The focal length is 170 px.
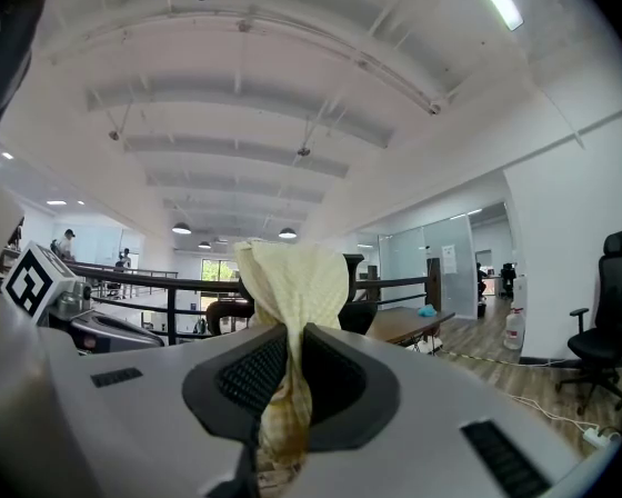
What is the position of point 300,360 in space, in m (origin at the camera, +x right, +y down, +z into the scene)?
(-0.006, 0.074, 0.100)

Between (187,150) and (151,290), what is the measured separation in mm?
4848

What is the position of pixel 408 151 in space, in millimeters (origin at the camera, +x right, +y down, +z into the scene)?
(1750, -1703, 2523)

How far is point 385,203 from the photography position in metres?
3.15

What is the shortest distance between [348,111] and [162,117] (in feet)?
10.99

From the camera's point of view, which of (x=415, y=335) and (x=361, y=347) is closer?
(x=361, y=347)

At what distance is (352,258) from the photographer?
0.42m

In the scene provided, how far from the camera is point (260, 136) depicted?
2837 mm

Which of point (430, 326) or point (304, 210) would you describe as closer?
point (430, 326)

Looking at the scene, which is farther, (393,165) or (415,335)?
(393,165)

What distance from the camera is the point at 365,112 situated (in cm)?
231.2

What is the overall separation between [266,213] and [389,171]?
4.19 m

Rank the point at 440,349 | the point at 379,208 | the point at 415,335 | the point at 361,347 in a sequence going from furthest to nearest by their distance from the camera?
the point at 379,208, the point at 440,349, the point at 415,335, the point at 361,347

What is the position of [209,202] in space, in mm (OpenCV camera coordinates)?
(-3238, -1474, 4711)

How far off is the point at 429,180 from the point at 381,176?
1.10 meters

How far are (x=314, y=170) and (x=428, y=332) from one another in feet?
12.92

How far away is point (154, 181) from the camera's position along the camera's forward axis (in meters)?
3.32

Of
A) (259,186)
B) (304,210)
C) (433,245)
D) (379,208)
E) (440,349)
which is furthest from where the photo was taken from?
(304,210)

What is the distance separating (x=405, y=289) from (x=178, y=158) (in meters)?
6.13

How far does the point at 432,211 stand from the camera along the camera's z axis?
2982 mm

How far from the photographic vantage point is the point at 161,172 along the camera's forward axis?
322.2cm

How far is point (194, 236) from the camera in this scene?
18.467 feet

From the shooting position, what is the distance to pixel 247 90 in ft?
6.02
